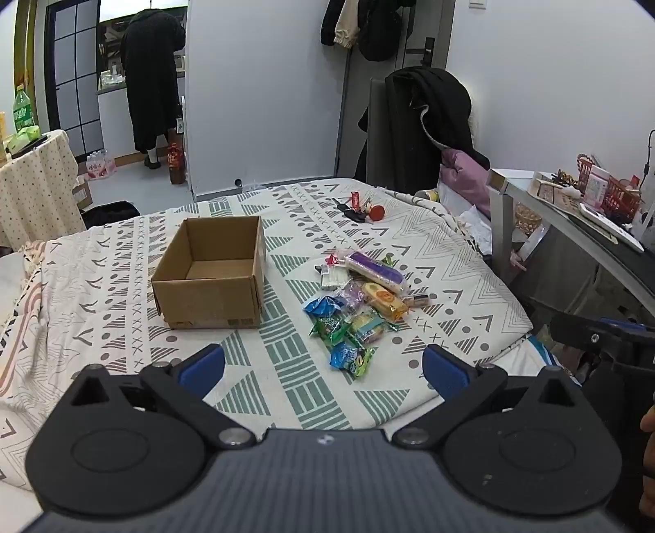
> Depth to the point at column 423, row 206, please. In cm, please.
75.8
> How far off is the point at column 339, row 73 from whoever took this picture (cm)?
159.2
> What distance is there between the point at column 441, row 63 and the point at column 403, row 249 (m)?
0.941
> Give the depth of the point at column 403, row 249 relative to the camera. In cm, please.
67.3
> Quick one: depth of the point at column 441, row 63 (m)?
0.993
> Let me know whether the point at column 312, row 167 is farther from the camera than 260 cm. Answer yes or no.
No.
